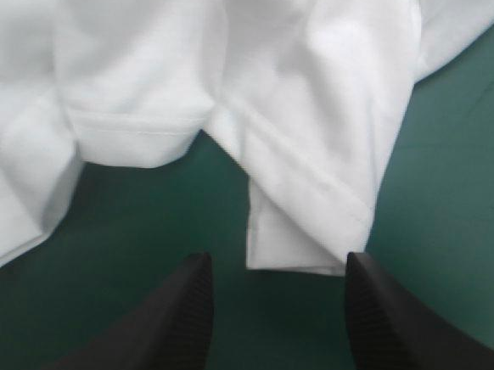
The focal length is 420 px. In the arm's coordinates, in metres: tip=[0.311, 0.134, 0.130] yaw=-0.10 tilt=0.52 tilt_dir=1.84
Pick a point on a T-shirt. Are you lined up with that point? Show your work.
T-shirt: pixel (289, 235)
Where the gripper would land: (296, 268)
Error right in the image: about -0.003 m
Error up in the image: about 0.013 m
Image right, in the arm's axes = (cos(yaw), sin(yaw)) = (cos(-0.10), sin(-0.10)) = (0.995, -0.100)
Image up, in the arm's axes = (-sin(yaw), cos(yaw)) = (0.100, 0.995)
Move = error right * image right + error up * image up = -0.003 * (0.995, -0.100) + 0.013 * (0.100, 0.995) = (-0.002, 0.013) m
Goal = tip + move = (0.311, 0.134) + (-0.002, 0.013) = (0.309, 0.147) m
Distance to move = sqrt((-0.002)^2 + 0.013^2) = 0.013 m
Lined up (within 0.02 m)? 0.013 < 0.02, so yes
